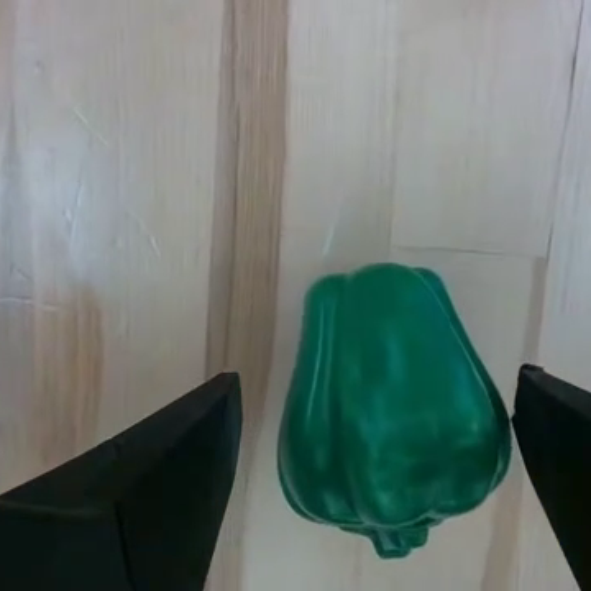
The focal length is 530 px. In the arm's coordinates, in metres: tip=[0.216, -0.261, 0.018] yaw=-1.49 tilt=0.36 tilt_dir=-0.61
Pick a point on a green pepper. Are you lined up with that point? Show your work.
Green pepper: pixel (393, 407)
Going straight down, the gripper lands at: (374, 393)
Gap right in the image ≈ -0.001 m
Gap up in the image ≈ 0.001 m
Image right, in the arm's axes = (cos(yaw), sin(yaw)) = (cos(-1.49), sin(-1.49)) = (0.081, -0.997)
Image up, in the arm's axes = (-sin(yaw), cos(yaw)) = (0.997, 0.081)
Move = gap right * image right + gap up * image up = -0.001 * (0.081, -0.997) + 0.001 * (0.997, 0.081) = (0.001, 0.001) m
Goal = tip + move = (0.216, -0.261) + (0.001, 0.001) = (0.217, -0.260) m
Length of the move = sqrt(0.001^2 + 0.001^2) = 0.001 m
Lined up (within 0.02 m)? 0.001 < 0.02, so yes
